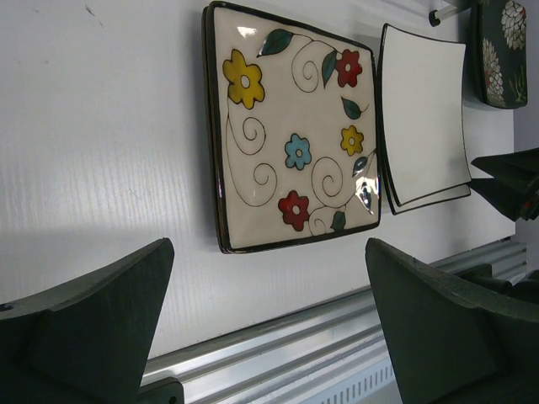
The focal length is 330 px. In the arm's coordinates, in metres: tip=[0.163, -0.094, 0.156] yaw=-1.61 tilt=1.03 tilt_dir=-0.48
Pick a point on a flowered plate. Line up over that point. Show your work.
Flowered plate: at (292, 105)
Where the gripper would land: (165, 227)
Error right in the picture: about 0.116 m
Error up in the picture: about 0.116 m
Picture right, in the arm's axes = (cos(yaw), sin(yaw)) = (cos(-1.61), sin(-1.61)) = (-0.039, -0.999)
Picture up, in the arm's axes = (-sin(yaw), cos(yaw)) = (0.999, -0.039)
Move = error right * picture right + error up * picture up = 0.116 * (-0.039, -0.999) + 0.116 * (0.999, -0.039) = (0.111, -0.120) m
New position = tip + move = (0.163, -0.094) + (0.111, -0.120) = (0.274, -0.214) m
Distance to move = sqrt(0.111^2 + (-0.120)^2) = 0.163 m
Lined up already (within 0.02 m)? 0.163 >= 0.02, so no
